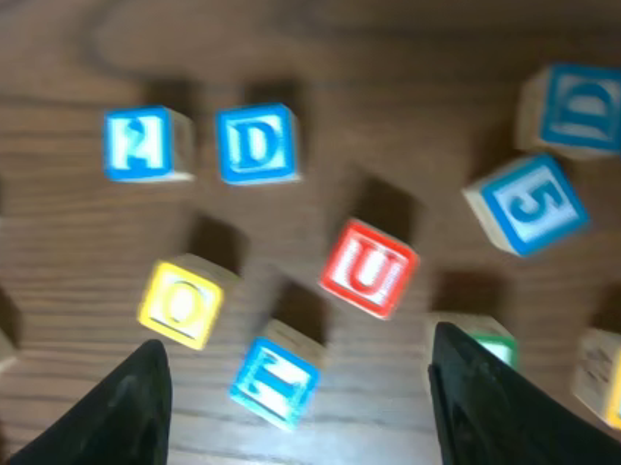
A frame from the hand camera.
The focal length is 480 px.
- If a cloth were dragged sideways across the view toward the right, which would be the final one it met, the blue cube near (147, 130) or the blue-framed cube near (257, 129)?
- the blue-framed cube
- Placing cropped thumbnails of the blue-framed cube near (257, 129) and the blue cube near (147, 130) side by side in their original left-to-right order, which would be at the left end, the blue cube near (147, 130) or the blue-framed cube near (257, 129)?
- the blue cube
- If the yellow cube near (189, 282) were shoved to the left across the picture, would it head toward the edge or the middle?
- the edge
